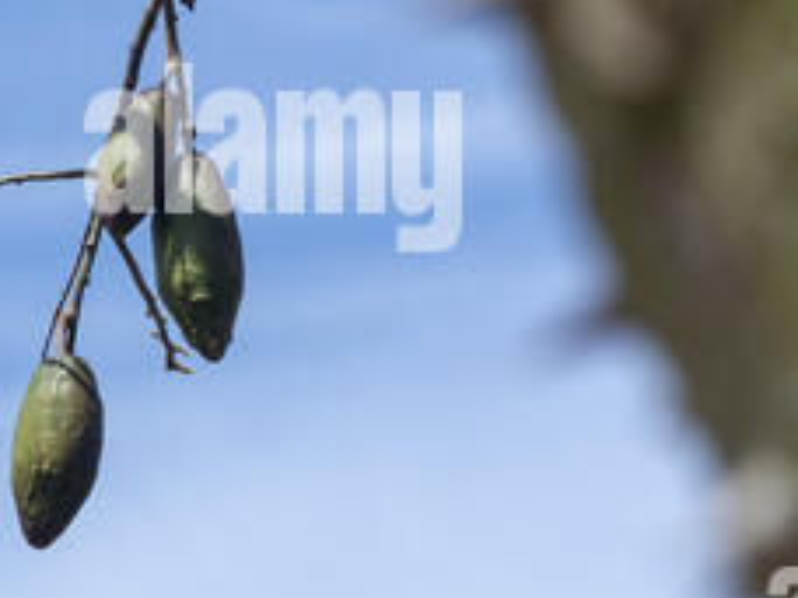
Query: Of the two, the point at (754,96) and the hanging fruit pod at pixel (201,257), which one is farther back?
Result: the hanging fruit pod at pixel (201,257)
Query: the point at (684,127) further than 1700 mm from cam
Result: no
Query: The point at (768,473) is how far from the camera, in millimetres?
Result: 1052 mm
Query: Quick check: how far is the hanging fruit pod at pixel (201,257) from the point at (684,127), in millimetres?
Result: 965 mm
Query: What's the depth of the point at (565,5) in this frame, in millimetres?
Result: 1048 mm
